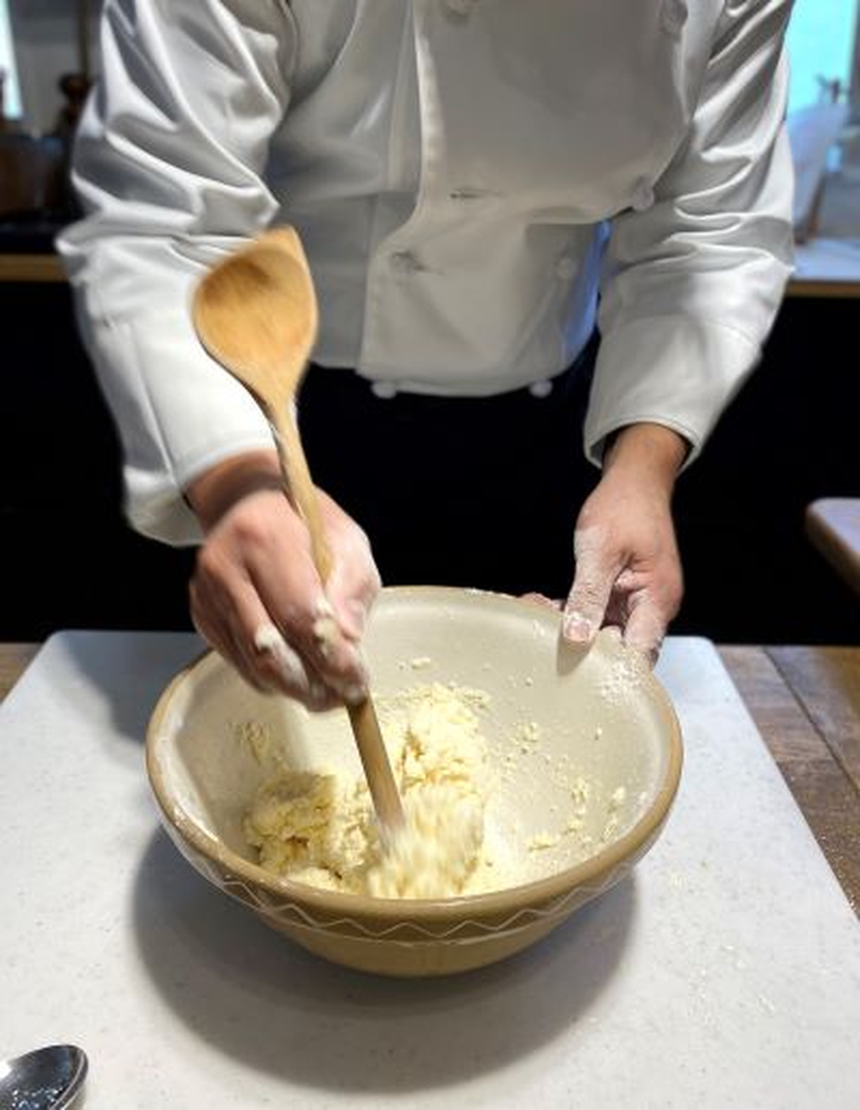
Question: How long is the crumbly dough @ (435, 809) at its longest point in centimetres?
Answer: 21.5 cm

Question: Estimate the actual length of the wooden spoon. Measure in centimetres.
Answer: 31.9 cm

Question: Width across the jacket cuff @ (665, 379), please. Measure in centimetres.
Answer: 12.7 cm

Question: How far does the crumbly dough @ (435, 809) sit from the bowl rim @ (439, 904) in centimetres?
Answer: 13.2 cm

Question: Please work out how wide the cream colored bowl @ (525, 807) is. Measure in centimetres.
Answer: 29.1 cm

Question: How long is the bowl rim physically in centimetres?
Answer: 23.9 cm

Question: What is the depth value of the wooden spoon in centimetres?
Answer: 86.9 cm

